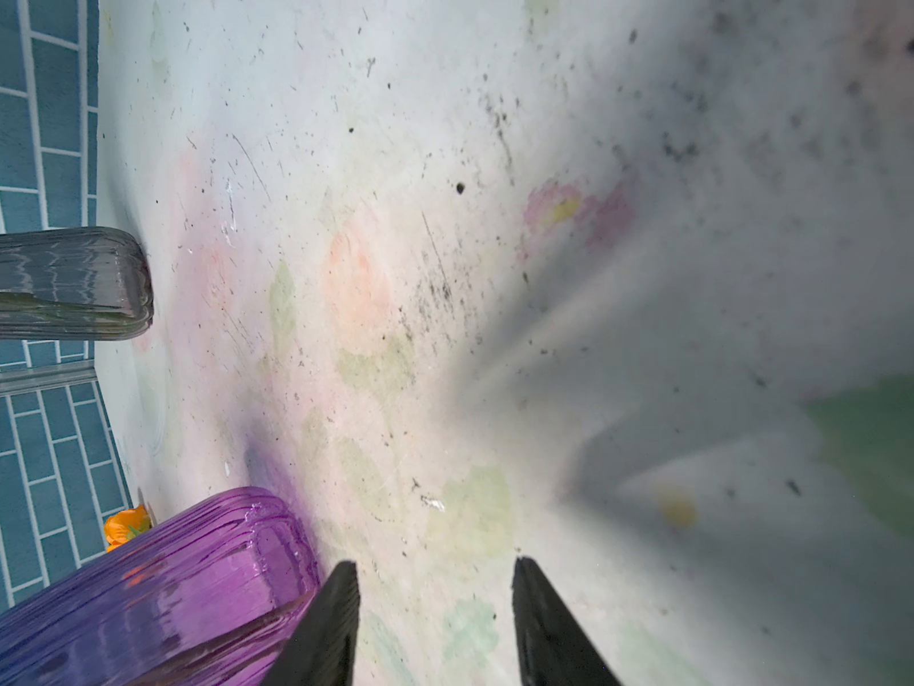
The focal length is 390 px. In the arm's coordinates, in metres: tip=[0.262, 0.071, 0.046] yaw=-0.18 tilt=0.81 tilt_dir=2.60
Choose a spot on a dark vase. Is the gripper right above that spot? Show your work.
Dark vase: pixel (45, 284)
Where the gripper would land: (512, 508)
Gap right in the image ≈ -0.430 m
Gap up in the image ≈ 0.053 m
Image right, in the arm's axes = (cos(yaw), sin(yaw)) = (cos(-0.18), sin(-0.18)) = (0.984, -0.179)
Image up, in the arm's axes = (-sin(yaw), cos(yaw)) = (0.179, 0.984)
Move = gap right × image right + gap up × image up = -0.430 × (0.984, -0.179) + 0.053 × (0.179, 0.984) = (-0.414, 0.129) m
New position = tip + move = (0.262, 0.071) + (-0.414, 0.129) = (-0.152, 0.200) m
Length of the move = √((-0.414)² + 0.129²) = 0.434 m
Lined up (within 0.02 m)? 0.434 ≥ 0.02, so no
